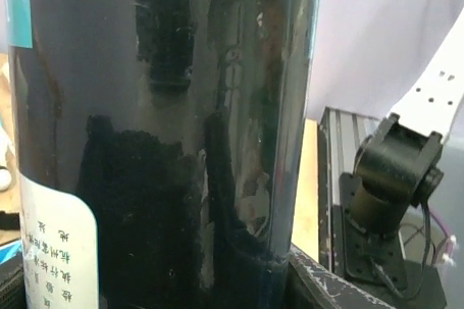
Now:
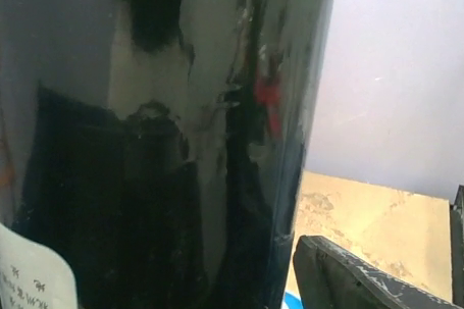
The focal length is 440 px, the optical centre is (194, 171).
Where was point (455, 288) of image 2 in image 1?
[320, 203]
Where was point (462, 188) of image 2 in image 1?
[327, 109]
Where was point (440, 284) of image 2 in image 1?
[308, 200]
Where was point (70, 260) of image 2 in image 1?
moved
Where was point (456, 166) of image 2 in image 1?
[324, 89]
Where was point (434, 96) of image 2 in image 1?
hidden
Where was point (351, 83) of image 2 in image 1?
hidden
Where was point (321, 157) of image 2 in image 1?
hidden
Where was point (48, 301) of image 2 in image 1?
moved
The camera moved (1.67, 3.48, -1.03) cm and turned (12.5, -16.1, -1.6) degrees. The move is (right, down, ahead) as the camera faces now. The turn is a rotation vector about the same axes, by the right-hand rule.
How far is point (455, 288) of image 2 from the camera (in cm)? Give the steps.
Same point in image 1: (320, 203)
Lens distortion: small
Without the rotation = (320, 203) rotated by (-12.5, 16.1, 1.6) degrees = (478, 321)
Disparity in y = 321 - 288 = 33 px
Pixels from centre = 321 - 171 = 150 px
Depth = (focal length · move down - pixels from centre · move ahead) / disparity = (440 · 3.48 - 150 · (-1.03)) / 33 = (1531.2 - (-154.5)) / 33 = 1685.7 / 33 = 51.1 cm
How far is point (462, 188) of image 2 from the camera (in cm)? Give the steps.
Same point in image 1: (327, 109)
Lens distortion: small
Without the rotation = (327, 109) rotated by (-12.5, 16.1, 1.6) degrees = (478, 210)
Disparity in y = 210 - 188 = 22 px
Pixels from centre = 210 - 171 = 39 px
Depth = (focal length · move down - pixels from centre · move ahead) / disparity = (440 · 3.48 - 39 · (-1.03)) / 22 = (1531.2 - (-40.17)) / 22 = 1571.37 / 22 = 71.4 cm
